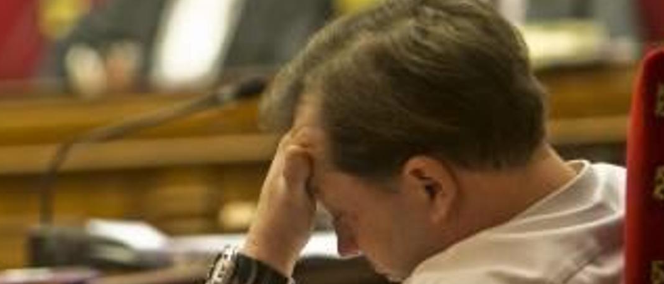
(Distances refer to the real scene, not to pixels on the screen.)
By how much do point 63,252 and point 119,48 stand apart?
6.71 metres

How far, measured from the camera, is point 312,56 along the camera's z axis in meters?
3.30

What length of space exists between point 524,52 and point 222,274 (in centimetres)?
67

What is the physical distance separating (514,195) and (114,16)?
33.9ft

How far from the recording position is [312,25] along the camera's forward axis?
12.4 metres

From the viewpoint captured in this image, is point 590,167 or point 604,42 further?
point 604,42

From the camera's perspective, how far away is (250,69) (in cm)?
1186

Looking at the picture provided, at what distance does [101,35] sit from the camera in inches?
530

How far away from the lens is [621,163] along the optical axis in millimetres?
7611

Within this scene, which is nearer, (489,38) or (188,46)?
(489,38)

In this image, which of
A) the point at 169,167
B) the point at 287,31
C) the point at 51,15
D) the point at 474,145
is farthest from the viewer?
the point at 51,15

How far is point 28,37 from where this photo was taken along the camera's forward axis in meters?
15.5

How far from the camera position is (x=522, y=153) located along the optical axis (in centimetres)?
321

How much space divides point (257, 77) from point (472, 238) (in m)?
3.37

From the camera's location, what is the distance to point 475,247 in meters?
3.16

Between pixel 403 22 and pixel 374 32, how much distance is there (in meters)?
0.03

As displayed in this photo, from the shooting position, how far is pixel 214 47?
42.3 feet

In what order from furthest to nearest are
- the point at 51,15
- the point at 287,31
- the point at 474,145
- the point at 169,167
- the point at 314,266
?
the point at 51,15, the point at 287,31, the point at 169,167, the point at 314,266, the point at 474,145

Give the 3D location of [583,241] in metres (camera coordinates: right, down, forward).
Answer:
(0.24, 0.09, 3.23)

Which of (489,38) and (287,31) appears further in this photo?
(287,31)

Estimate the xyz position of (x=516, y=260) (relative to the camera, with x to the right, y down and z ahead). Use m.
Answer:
(0.17, 0.11, 3.13)

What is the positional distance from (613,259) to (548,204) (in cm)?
10

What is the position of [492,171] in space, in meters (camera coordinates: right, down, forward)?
(0.15, 0.03, 3.19)
